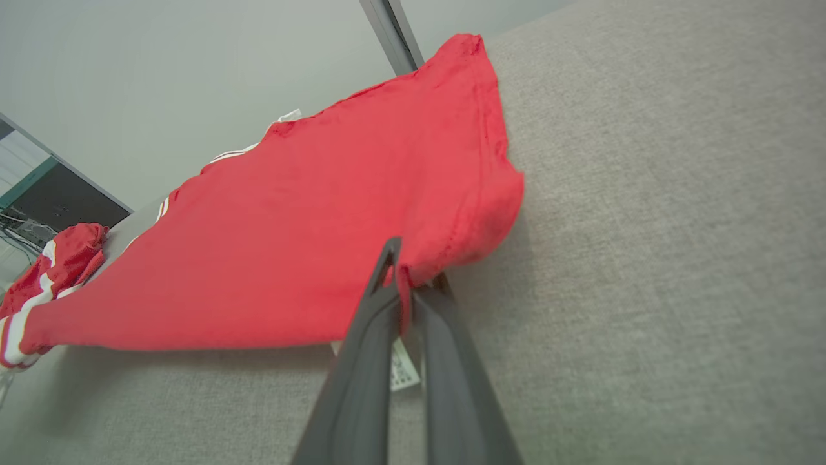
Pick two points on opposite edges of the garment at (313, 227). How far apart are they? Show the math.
True size ≈ 29.1 cm
Edges: (108, 347), (502, 118)
Apparent size = √((502 − 108)² + (347 − 118)²) = 456 px
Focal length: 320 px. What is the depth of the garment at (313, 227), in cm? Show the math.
Distance = focal length × true size / apparent size = 320 × 29.1 / 456 = 20.4 cm
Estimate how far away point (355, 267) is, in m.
0.163
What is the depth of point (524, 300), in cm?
12.5
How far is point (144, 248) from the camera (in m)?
0.274
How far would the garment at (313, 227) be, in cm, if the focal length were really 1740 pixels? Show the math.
Distance = focal length × true size / apparent size = 1740 × 29.1 / 456 = 111.0 cm
